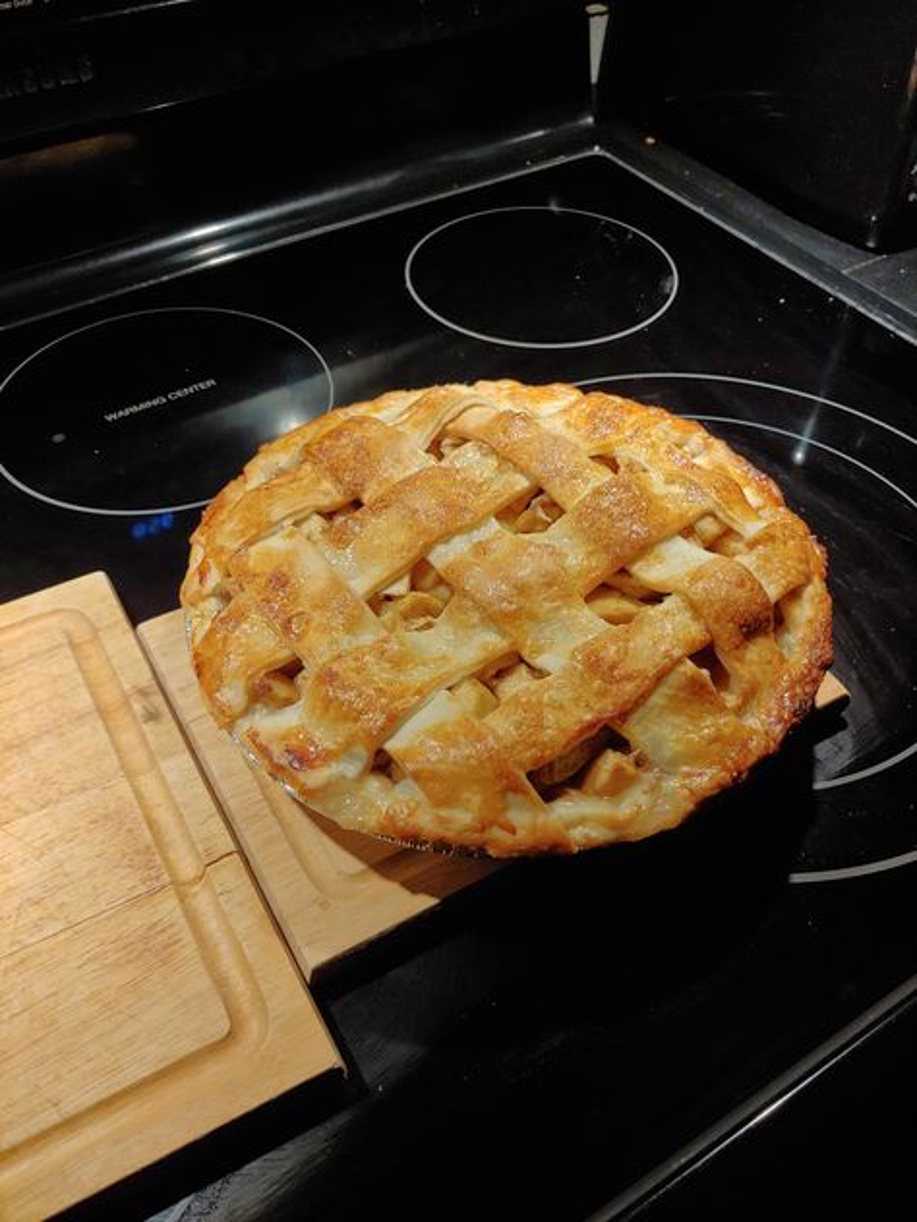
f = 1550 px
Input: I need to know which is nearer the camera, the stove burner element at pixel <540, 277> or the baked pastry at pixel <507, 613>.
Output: From the camera's viewpoint, the closer of the stove burner element at pixel <540, 277> and the baked pastry at pixel <507, 613> is the baked pastry.
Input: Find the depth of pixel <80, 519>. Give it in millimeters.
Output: From the viewpoint of this photo, pixel <80, 519> is 743 mm away.
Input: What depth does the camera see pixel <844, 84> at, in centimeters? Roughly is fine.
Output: From the viewpoint of this photo, pixel <844, 84> is 84 cm away.
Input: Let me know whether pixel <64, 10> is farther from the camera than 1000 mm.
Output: No
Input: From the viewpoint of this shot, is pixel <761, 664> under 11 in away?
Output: No
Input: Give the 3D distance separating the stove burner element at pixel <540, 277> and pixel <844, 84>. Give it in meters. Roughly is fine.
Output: As the crow flies, the stove burner element at pixel <540, 277> to pixel <844, 84> is 0.20 m.
